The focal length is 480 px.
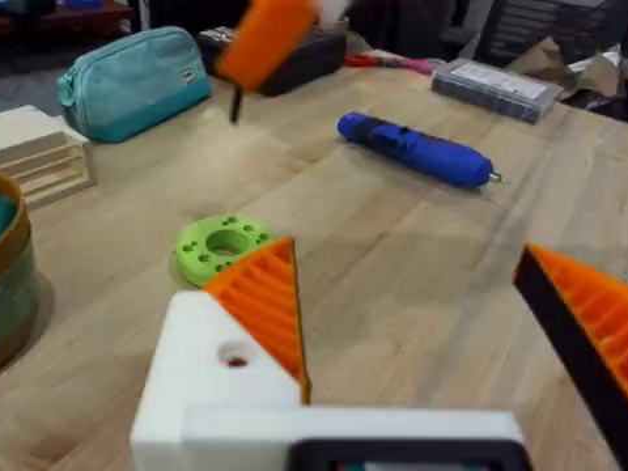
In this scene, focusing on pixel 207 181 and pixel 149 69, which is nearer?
pixel 207 181

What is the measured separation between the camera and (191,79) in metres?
0.676

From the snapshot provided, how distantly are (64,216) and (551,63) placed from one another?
1216mm

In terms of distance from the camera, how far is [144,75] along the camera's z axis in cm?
59.7

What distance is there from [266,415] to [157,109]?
568 mm

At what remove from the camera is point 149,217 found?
0.463 meters

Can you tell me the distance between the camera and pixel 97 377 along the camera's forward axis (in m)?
0.316

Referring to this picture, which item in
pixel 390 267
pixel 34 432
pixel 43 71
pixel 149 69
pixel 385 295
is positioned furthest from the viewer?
pixel 43 71

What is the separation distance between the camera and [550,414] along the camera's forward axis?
1.119 feet

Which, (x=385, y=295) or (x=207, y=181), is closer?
(x=385, y=295)

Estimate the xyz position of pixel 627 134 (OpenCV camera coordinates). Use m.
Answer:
(0.508, -0.165, 0.792)

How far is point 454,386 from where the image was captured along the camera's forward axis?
0.349 meters

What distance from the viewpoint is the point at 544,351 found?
0.389m

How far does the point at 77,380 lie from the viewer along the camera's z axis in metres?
0.313

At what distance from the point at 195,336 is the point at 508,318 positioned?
330 mm

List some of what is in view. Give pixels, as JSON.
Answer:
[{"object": "thin dark screw", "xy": [234, 102]}]

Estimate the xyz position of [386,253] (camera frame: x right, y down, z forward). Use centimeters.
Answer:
(7.0, 1.7, 46.6)

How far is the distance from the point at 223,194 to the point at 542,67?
1054mm
